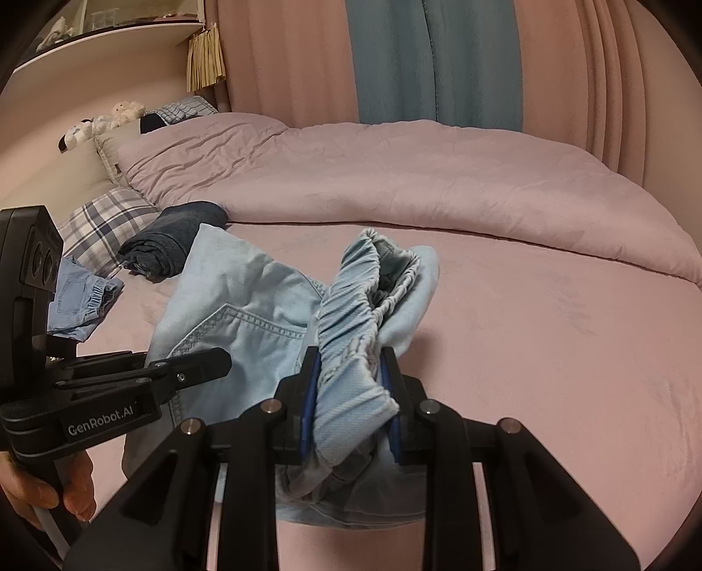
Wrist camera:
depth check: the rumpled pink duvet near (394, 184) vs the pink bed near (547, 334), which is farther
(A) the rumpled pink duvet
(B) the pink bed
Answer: (A)
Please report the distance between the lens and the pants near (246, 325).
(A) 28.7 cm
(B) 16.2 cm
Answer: (B)
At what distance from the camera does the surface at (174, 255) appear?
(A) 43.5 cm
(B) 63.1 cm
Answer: (A)
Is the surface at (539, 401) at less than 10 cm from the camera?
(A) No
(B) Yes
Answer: (A)
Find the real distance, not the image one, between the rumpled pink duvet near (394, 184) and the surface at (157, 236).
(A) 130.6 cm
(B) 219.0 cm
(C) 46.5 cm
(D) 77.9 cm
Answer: (C)
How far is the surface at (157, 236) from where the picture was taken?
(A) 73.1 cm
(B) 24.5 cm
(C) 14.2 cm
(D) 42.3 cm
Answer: (D)
